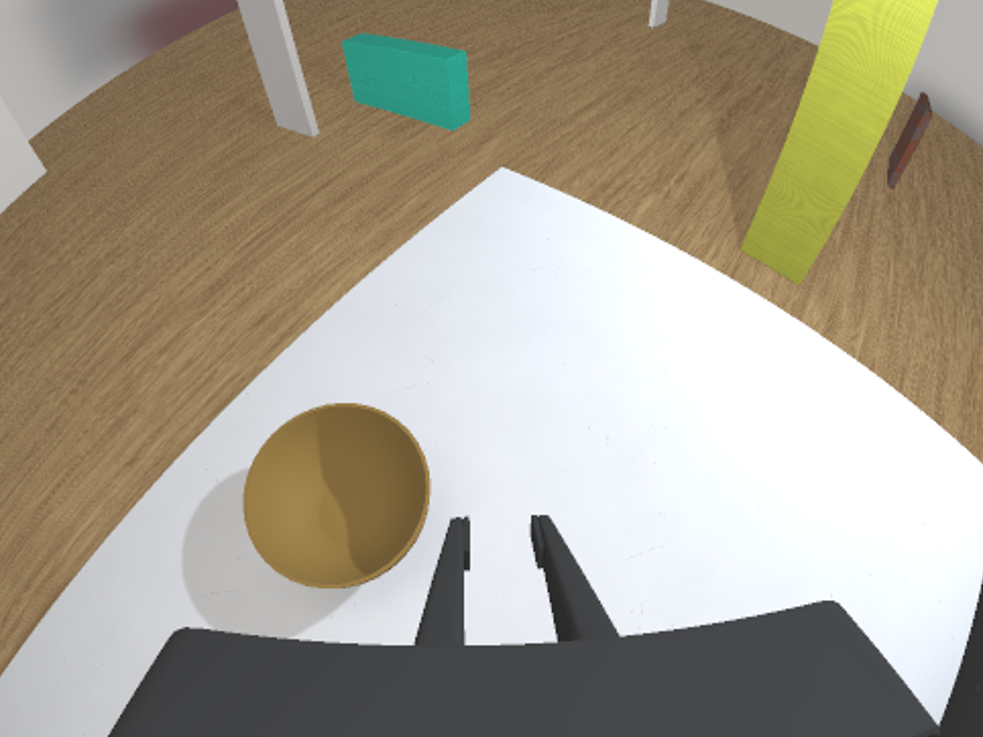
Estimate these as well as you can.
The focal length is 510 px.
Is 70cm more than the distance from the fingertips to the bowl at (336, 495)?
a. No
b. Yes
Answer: b.
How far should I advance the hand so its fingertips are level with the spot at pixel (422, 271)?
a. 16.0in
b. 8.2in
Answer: a.
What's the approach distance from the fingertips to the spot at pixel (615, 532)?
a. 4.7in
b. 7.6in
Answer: b.
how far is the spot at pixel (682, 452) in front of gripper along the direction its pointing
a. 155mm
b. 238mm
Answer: b.
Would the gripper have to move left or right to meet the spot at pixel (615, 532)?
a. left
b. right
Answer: b.
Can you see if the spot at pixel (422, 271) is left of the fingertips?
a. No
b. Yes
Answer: b.
